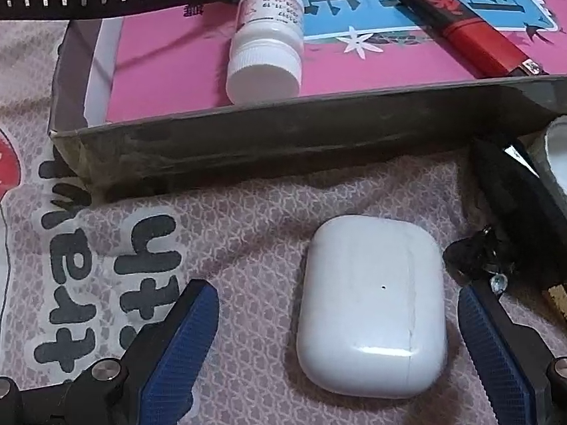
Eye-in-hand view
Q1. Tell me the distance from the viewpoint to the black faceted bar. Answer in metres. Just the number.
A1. 0.126

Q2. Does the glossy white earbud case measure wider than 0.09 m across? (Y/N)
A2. N

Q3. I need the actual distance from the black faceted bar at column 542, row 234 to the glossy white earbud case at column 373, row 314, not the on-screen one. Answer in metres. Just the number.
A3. 0.064

